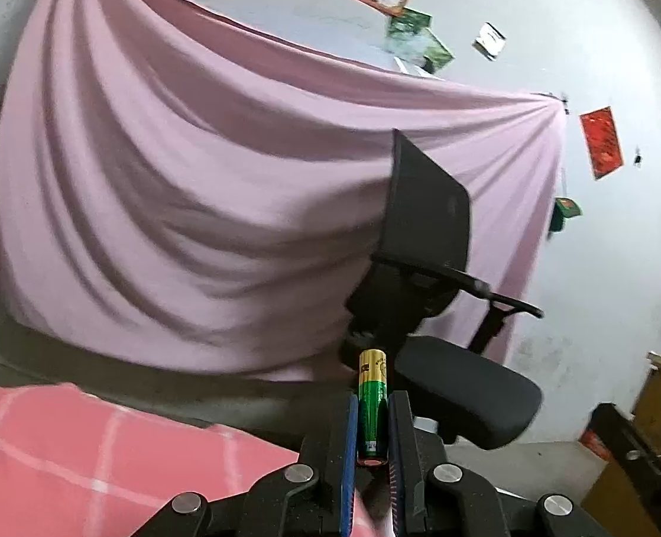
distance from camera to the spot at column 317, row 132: 941 mm
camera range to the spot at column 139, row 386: 950 mm
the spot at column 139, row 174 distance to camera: 798 mm
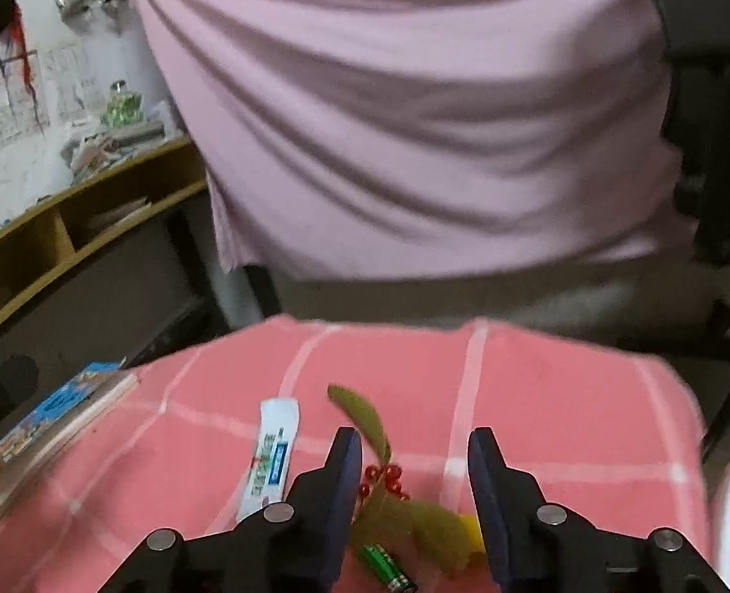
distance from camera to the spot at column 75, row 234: 723 mm
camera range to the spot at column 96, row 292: 1021 mm
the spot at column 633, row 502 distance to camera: 119 mm
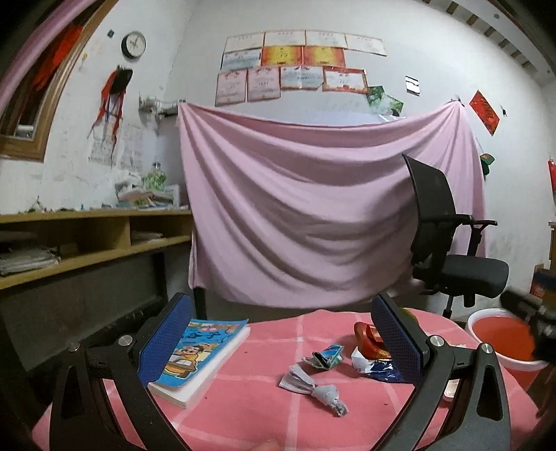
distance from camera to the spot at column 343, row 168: 1013 mm
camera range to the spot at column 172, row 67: 1097 mm
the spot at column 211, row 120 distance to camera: 1027 mm
